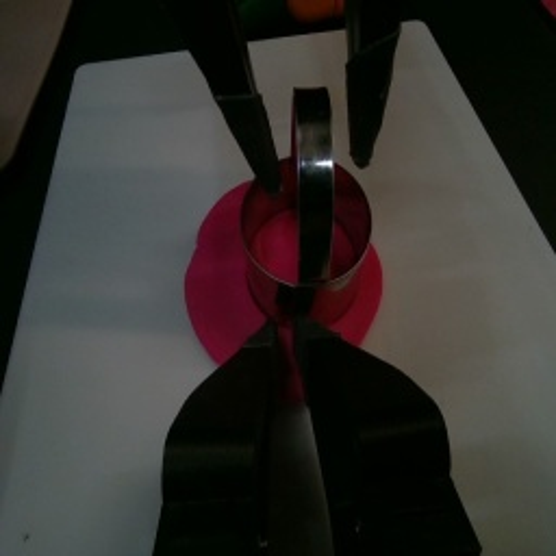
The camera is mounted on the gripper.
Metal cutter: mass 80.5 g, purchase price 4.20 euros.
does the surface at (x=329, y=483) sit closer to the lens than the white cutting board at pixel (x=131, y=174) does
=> Yes
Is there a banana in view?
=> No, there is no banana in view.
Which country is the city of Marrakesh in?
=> Morocco
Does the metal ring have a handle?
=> Yes, an arched one.
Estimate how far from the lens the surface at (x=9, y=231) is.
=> About 17.8 cm
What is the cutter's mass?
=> 80.5 g
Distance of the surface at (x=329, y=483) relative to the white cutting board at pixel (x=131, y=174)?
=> About 16.3 cm
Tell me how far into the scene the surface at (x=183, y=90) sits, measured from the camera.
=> About 22.4 cm
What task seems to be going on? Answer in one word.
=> Cutting
